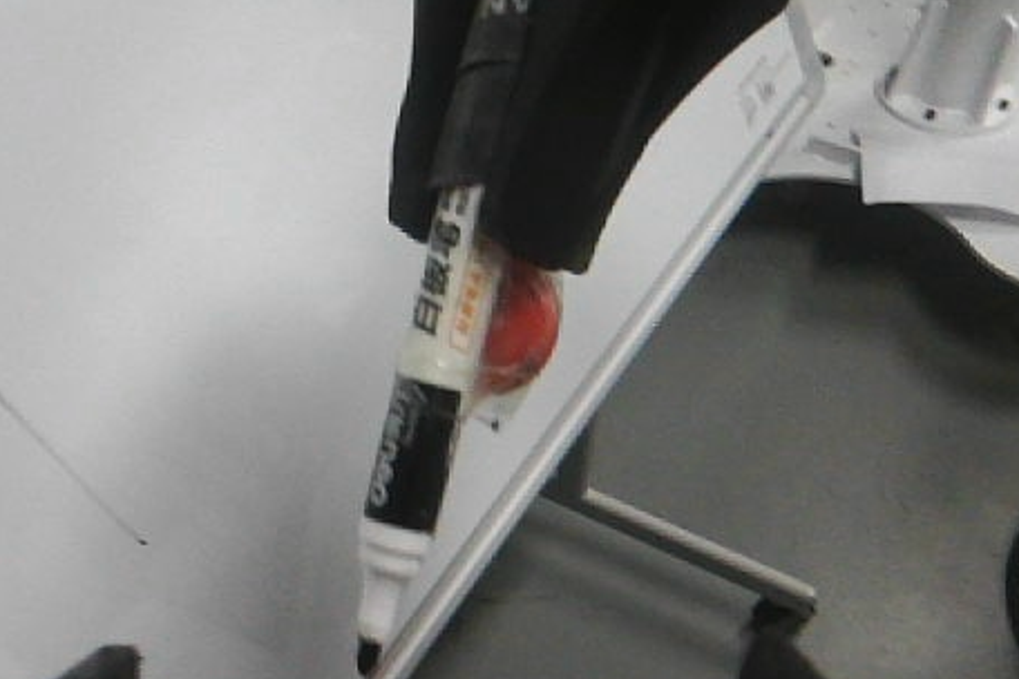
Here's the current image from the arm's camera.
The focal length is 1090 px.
Planning a pinch grasp on the marker: how wide is it? Answer in centimeters.
1.3 centimeters.
Longest side of the marker — how long?
a. 21.2 centimeters
b. 13.8 centimeters
c. 5.9 centimeters
d. 9.0 centimeters
d
